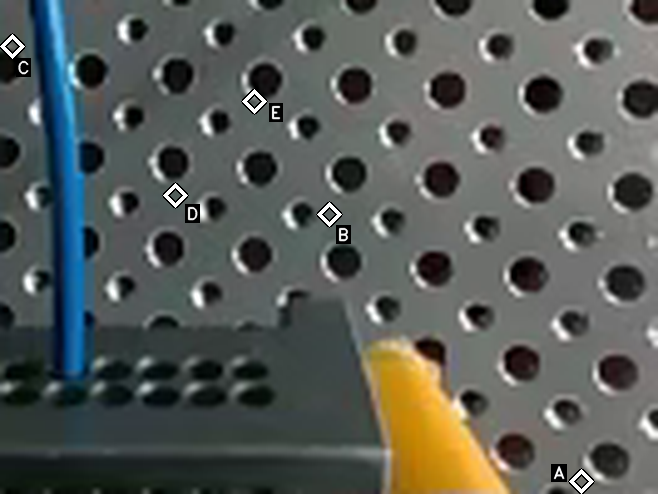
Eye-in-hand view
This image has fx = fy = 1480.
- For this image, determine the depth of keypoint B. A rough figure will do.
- roughly 34 centimeters
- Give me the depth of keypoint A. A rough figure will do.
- roughly 35 centimeters
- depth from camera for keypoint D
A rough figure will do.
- roughly 34 centimeters
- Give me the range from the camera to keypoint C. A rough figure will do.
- roughly 33 centimeters
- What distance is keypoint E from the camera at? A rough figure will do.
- roughly 34 centimeters
